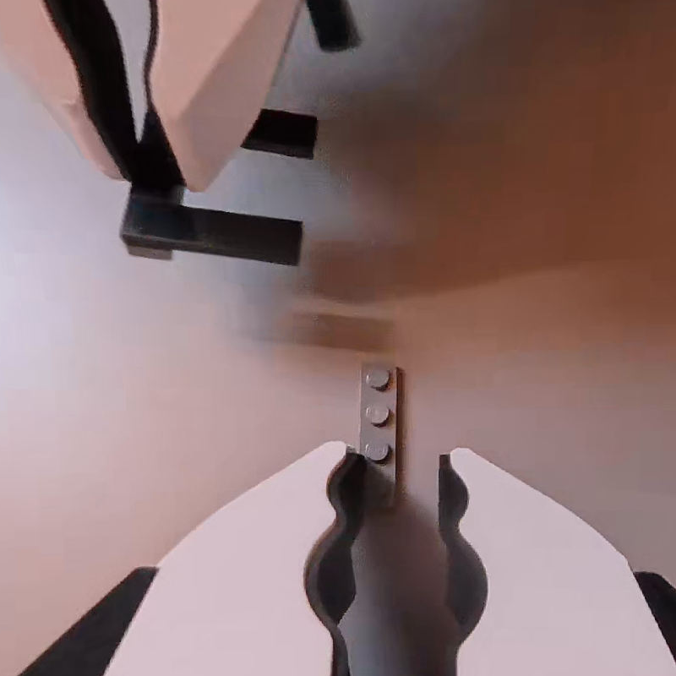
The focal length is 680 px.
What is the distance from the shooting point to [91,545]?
0.477 ft

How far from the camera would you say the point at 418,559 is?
13.8 cm

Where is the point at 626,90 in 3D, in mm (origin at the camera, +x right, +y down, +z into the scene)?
(70, -56, 177)

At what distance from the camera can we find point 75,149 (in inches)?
7.20

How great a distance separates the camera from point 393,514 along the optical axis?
5.60 inches

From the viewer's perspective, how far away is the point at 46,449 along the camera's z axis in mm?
155

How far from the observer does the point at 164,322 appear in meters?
0.164

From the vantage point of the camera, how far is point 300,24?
0.626ft

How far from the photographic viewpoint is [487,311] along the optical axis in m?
0.158

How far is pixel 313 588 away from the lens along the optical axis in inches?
3.39
